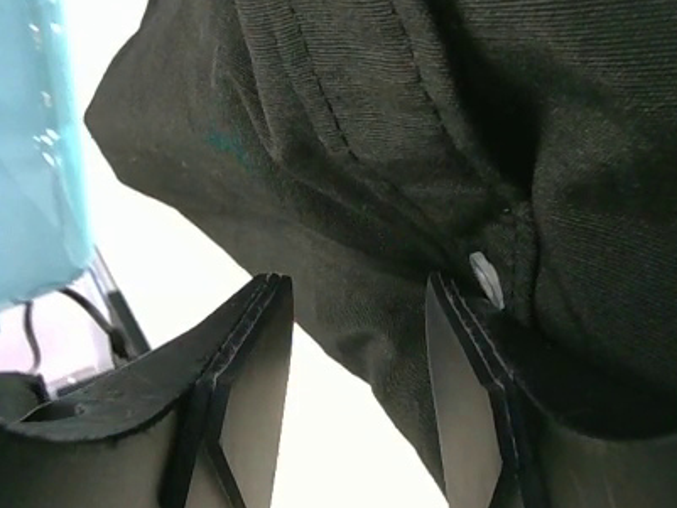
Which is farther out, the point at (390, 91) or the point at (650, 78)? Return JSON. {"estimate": "point at (390, 91)"}
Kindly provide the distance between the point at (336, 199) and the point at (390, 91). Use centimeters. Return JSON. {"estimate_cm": 3.6}
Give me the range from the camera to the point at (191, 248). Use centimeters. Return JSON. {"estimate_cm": 32.9}
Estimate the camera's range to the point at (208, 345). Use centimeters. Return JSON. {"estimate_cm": 9.9}
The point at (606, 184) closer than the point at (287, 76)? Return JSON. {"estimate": true}
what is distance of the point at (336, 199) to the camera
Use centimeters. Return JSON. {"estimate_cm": 13.9}
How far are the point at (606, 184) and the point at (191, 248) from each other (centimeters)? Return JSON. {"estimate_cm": 26.6}
